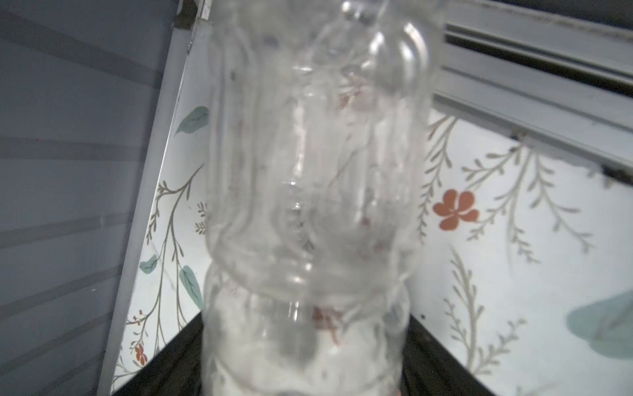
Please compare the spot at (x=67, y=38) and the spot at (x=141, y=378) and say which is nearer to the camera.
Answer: the spot at (x=141, y=378)
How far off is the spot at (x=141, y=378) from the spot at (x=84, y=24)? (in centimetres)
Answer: 16.5 centimetres
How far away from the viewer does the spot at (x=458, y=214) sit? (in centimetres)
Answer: 8.2 centimetres
